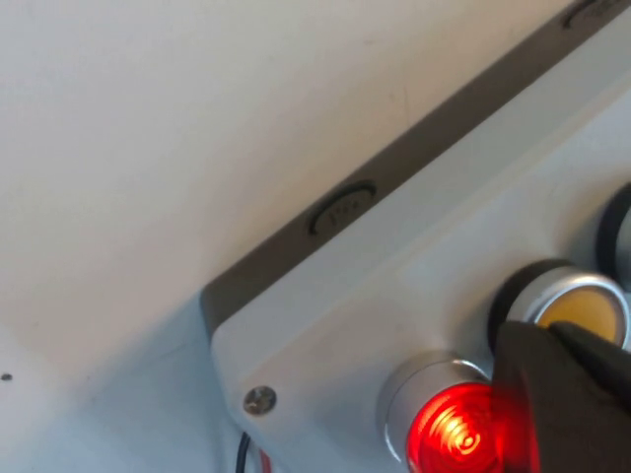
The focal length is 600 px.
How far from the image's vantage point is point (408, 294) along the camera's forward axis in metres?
0.128

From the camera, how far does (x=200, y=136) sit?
164 mm

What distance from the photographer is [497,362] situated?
114 millimetres

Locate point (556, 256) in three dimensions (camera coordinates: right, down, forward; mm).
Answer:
(53, 3, 134)

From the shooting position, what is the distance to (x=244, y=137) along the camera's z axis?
0.548ft

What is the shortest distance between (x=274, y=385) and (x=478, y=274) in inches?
1.96

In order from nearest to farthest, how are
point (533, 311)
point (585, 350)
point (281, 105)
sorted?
point (585, 350)
point (533, 311)
point (281, 105)

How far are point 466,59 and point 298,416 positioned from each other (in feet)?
0.372

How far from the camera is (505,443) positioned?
107 millimetres

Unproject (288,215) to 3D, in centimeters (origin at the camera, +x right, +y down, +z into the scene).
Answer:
(-0.9, -0.8, 17.6)

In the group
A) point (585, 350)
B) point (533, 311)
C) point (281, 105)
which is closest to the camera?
point (585, 350)

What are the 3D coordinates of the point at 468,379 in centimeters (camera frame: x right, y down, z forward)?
(3.1, 2.9, 12.5)

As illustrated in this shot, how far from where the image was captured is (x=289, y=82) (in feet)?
0.546

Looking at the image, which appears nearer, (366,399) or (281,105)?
(366,399)

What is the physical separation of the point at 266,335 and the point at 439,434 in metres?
0.041

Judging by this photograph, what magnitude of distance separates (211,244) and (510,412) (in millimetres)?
98

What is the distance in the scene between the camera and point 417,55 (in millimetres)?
173

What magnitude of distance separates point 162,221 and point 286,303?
5.3cm

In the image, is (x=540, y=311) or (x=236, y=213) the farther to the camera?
(x=236, y=213)

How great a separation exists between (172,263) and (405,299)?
7.5 centimetres

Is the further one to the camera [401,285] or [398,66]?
[398,66]

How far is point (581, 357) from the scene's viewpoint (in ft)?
0.329

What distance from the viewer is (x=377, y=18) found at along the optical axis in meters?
0.168
